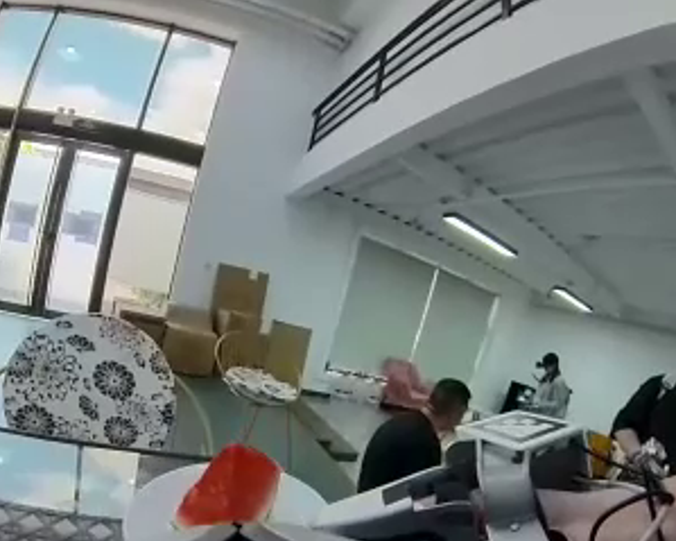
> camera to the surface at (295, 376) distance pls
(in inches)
169.3 in
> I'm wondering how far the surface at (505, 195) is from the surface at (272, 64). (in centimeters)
314.8 cm
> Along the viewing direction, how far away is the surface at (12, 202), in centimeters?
295.6 cm
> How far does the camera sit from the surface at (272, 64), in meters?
4.306 m
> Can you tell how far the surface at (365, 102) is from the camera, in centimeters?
343.8 cm
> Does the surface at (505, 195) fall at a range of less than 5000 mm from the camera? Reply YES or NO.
YES
